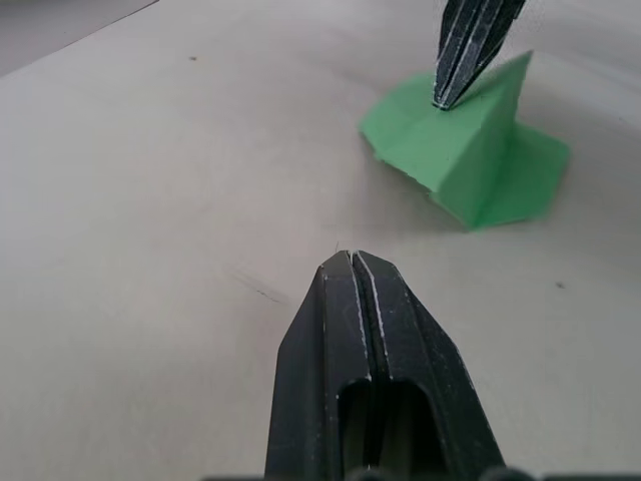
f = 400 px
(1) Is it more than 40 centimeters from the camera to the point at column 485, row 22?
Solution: No.
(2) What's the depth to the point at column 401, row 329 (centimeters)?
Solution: 6.5 centimeters or so.
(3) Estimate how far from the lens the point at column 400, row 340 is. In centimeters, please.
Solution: About 6.4 centimeters.
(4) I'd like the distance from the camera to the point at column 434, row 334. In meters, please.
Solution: It's 0.067 meters away.
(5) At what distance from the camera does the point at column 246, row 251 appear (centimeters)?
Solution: Maybe 16.4 centimeters.
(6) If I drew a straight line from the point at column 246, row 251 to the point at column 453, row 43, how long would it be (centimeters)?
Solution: Roughly 12.9 centimeters in a straight line.
